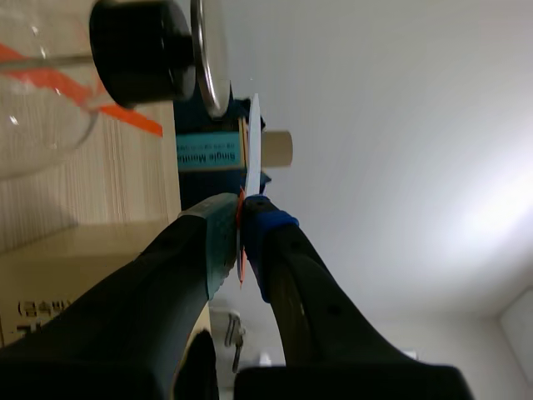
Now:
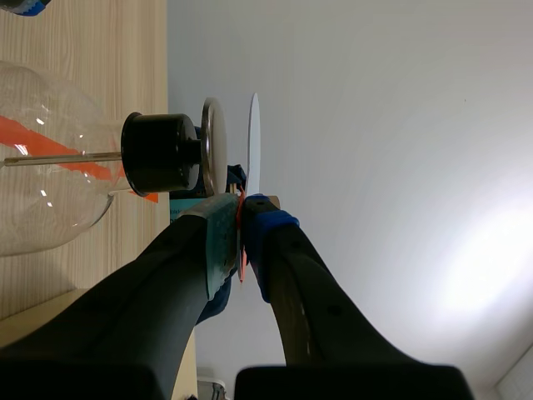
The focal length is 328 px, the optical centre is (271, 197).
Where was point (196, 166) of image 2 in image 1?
[192, 70]
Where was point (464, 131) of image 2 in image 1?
[497, 59]
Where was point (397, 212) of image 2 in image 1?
[414, 150]
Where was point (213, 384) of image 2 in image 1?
[229, 314]
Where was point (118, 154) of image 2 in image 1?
[89, 56]
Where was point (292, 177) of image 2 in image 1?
[305, 111]
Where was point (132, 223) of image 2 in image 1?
[135, 157]
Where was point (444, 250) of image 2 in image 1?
[460, 190]
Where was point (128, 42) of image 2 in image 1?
out of view
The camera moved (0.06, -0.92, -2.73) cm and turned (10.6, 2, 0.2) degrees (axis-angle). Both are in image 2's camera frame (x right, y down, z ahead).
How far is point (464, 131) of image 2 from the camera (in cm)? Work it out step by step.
Match in image 1: (497, 59)
Lens distortion: small
Without the rotation = (497, 59) rotated by (-10.6, -2, -0.2) degrees = (468, 127)
Parallax in x = 468 - 464 = 4 px, too small to triangulate
Depth ≈ 105.4 cm
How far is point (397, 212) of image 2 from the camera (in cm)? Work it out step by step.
Match in image 1: (414, 150)
Lens distortion: small
Without the rotation = (414, 150) rotated by (-10.6, -2, -0.2) degrees = (399, 211)
Parallax in x = 399 - 397 = 2 px, too small to triangulate
Depth ≈ 124.0 cm
